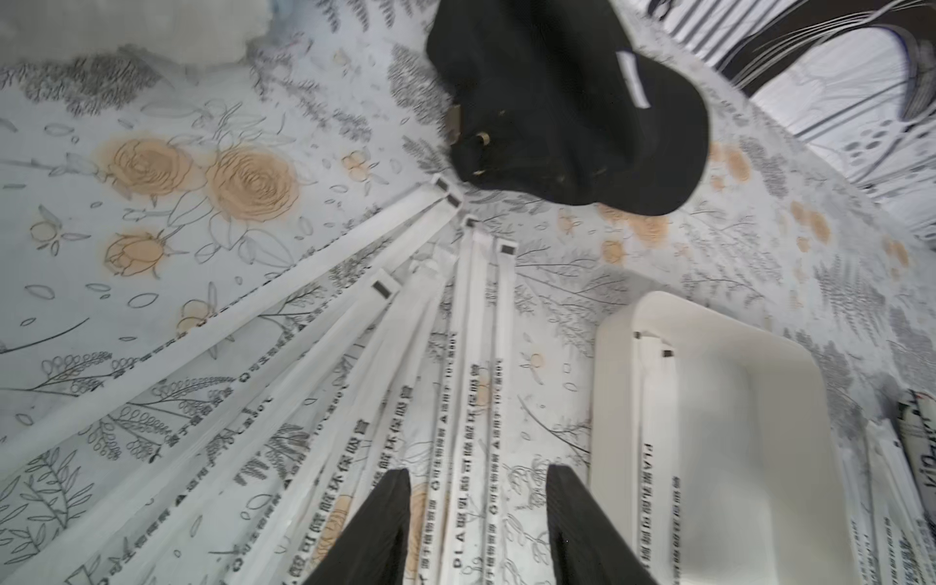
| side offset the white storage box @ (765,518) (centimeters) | right by 21 |
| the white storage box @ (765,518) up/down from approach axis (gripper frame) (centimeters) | down by 15 |
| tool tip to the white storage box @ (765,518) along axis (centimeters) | 8 |
